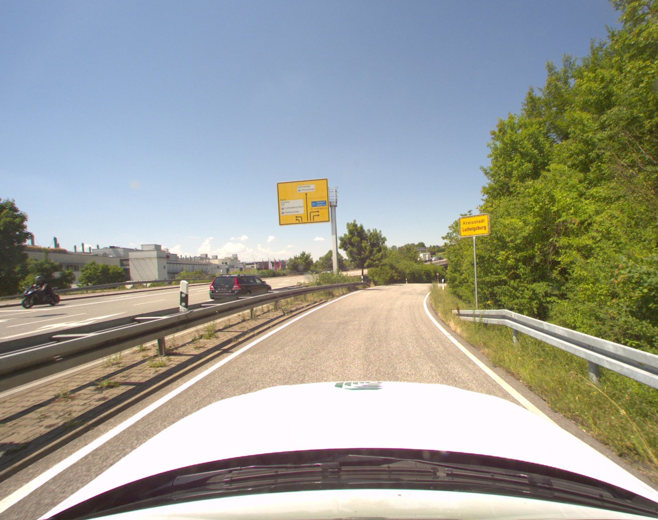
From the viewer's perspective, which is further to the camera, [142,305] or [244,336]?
[142,305]

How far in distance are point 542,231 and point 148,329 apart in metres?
10.8

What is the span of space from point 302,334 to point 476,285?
655cm

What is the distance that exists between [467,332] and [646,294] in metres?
3.28

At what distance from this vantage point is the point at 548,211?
701 centimetres

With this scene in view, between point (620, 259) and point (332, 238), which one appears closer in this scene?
point (620, 259)

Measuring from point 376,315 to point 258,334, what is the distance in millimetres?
4506

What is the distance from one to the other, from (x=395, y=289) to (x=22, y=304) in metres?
24.6

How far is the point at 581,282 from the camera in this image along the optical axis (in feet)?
17.5

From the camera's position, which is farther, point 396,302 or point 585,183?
point 396,302

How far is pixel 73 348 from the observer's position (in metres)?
3.38

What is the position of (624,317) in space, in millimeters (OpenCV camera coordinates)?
(4576, 871, 4075)

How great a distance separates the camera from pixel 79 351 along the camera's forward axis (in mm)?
3557

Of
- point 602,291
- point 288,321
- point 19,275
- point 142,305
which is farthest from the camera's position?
point 19,275

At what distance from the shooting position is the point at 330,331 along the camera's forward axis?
747cm

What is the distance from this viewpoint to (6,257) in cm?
2434

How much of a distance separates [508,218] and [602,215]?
11.9ft

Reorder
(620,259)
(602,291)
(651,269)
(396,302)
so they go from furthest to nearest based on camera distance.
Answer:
(396,302) > (602,291) > (620,259) > (651,269)

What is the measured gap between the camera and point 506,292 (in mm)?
7769

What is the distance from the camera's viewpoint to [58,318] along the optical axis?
1181 centimetres

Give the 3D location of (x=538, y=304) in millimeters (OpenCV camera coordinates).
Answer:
(6024, 1268, 7797)

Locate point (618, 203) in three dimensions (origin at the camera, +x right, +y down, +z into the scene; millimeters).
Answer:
(6184, -1194, 5710)

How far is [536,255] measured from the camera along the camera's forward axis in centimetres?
750
